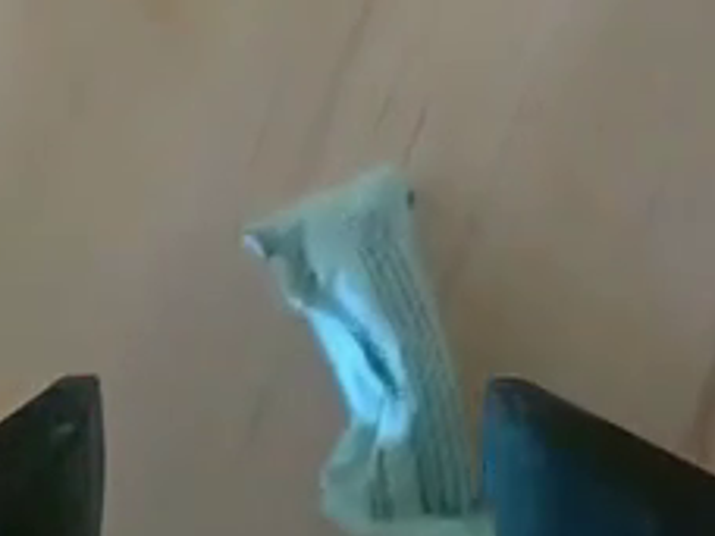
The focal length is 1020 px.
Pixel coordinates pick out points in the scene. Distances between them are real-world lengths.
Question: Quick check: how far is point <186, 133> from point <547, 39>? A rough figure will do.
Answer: 5cm

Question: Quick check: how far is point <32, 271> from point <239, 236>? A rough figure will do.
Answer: 3cm

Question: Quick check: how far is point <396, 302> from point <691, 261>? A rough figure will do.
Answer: 4cm

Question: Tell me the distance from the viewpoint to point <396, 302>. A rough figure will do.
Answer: 14cm

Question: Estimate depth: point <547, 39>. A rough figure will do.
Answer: 14cm

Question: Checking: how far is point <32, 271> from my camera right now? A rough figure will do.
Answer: 15cm

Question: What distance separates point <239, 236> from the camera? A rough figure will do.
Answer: 14cm

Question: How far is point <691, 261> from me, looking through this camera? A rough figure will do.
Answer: 14cm

